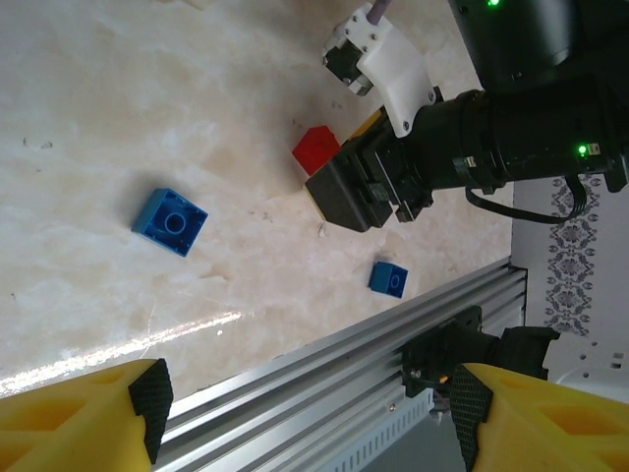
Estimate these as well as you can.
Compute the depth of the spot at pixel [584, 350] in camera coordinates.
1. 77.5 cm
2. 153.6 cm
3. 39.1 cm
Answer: 3
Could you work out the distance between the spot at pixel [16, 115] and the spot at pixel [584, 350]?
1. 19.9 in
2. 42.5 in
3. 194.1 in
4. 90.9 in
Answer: 1
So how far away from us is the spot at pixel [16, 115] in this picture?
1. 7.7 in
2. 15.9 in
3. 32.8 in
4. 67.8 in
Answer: 1
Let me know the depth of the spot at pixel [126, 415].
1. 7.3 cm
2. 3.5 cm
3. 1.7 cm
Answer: 1
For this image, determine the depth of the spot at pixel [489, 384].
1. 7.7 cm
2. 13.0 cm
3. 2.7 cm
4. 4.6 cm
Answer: 1
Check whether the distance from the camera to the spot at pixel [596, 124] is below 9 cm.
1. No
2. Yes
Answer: 1
